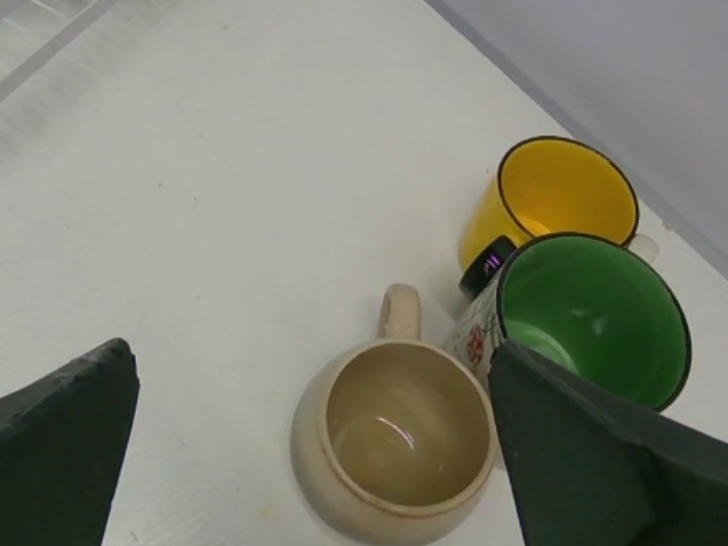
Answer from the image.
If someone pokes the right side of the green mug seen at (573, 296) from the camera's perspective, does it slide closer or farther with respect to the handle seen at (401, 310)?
closer
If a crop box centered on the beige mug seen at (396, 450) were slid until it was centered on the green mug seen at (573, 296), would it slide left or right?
right
